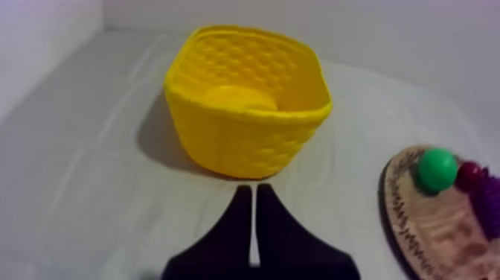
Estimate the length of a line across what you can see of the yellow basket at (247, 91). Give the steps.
Physical size ≈ 17.0 cm
Edge pixels: (165, 82), (321, 122)
Apparent size = sqrt((321 - 165)^2 + (122 - 82)^2) = 161 px
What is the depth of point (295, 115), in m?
0.277
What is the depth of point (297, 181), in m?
0.387
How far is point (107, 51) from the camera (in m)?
0.583
